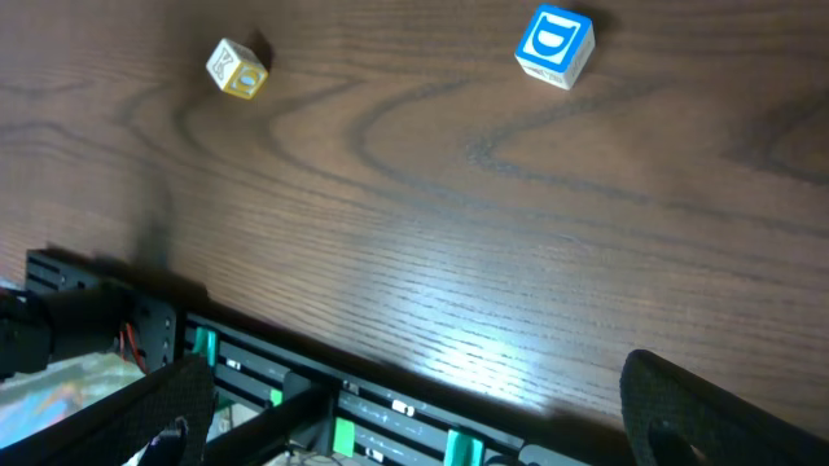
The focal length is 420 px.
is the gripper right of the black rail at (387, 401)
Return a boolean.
true
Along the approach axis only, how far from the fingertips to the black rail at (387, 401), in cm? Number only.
13.7
